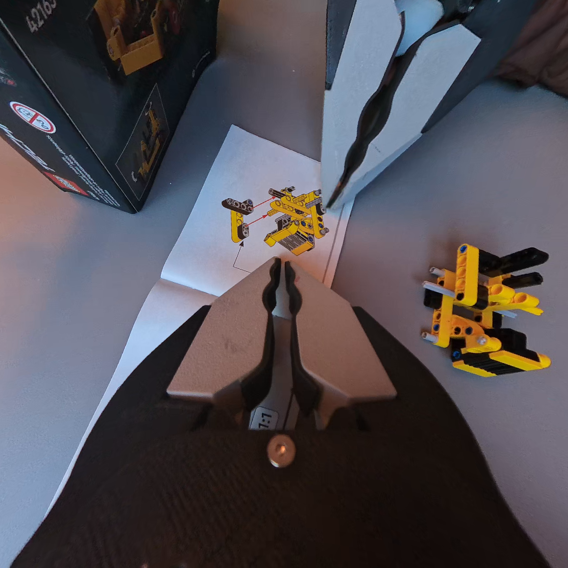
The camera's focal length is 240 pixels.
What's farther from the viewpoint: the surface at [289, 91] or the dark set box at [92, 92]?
The more distant is the surface at [289, 91].
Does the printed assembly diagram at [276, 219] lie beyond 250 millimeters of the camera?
No.
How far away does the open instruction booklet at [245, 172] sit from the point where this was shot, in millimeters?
Depth: 165 millimeters.
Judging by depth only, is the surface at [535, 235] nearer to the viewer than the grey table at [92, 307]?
No.
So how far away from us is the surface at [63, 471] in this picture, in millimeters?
About 112 millimeters.
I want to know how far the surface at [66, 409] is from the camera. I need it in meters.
The camera is 0.118 meters from the surface at [66, 409].
